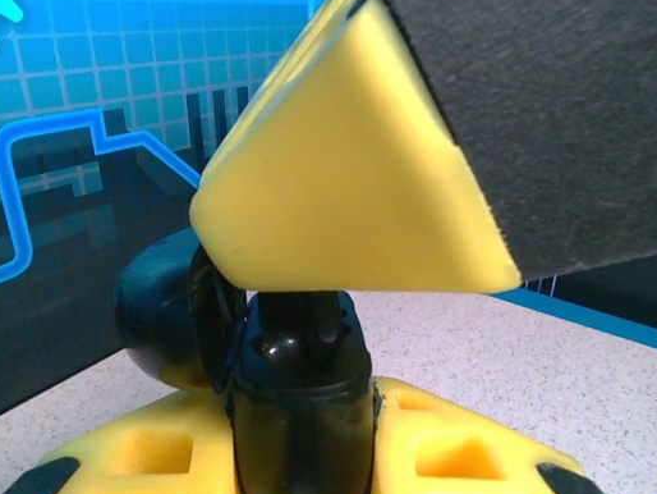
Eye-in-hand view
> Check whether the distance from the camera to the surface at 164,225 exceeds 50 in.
nope
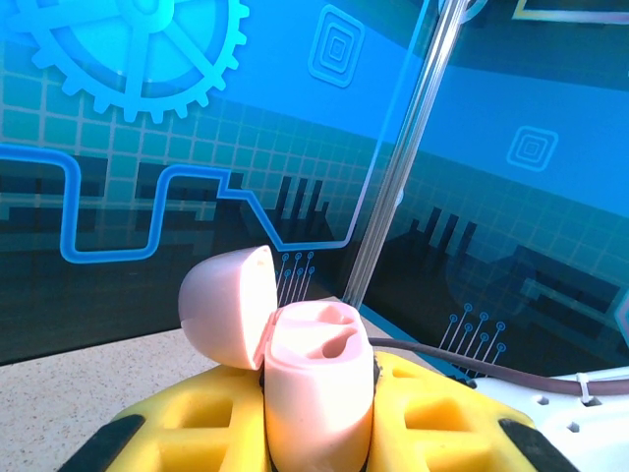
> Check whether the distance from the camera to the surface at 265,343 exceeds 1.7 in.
yep
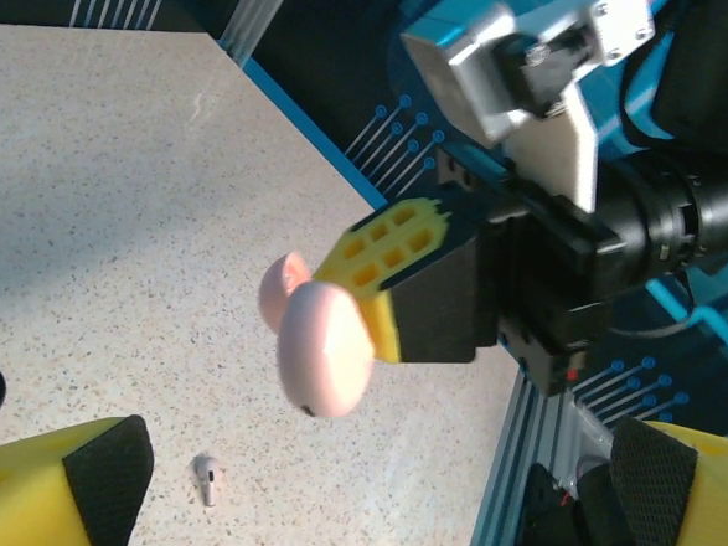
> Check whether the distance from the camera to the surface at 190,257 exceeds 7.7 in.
yep
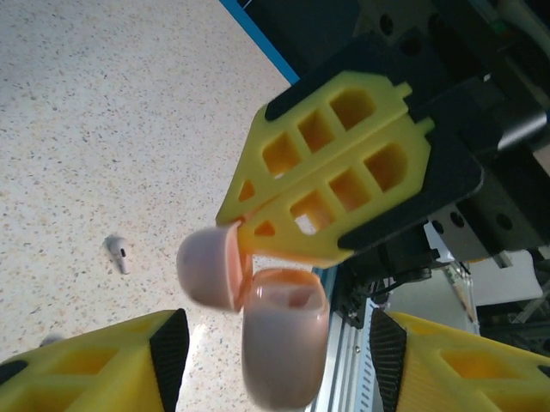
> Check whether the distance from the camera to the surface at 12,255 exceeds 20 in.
nope
